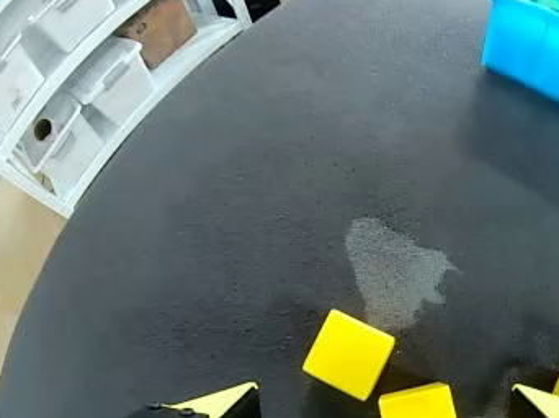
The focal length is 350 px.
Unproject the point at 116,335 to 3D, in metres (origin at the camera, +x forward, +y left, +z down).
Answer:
(0.206, 0.117, 0.077)

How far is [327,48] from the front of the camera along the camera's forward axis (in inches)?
10.58

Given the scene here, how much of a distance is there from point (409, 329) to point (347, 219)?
0.069 meters

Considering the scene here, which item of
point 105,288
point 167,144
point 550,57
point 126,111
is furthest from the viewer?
point 126,111

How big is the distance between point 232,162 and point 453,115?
151mm

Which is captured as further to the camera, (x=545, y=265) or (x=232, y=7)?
(x=232, y=7)

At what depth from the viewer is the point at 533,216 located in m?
0.156

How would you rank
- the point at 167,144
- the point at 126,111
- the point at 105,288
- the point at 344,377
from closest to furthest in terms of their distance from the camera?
the point at 344,377, the point at 105,288, the point at 167,144, the point at 126,111

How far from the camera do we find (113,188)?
26.8cm

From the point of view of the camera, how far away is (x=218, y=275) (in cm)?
20.0

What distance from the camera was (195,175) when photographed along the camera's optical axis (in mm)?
241

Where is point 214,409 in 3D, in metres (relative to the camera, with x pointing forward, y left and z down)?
(0.085, 0.022, 0.054)

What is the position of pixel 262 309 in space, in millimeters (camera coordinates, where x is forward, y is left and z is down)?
(182, 11, 53)

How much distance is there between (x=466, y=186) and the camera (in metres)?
0.177

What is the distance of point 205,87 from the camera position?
288mm

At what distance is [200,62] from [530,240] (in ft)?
4.789

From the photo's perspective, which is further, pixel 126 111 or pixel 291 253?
pixel 126 111

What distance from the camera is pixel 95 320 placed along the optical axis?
0.714 feet

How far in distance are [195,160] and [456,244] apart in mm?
185

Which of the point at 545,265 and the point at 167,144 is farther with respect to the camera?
the point at 167,144

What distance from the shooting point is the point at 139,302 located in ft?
0.690

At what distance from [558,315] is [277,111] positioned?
0.224 m

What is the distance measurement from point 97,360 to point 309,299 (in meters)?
0.163
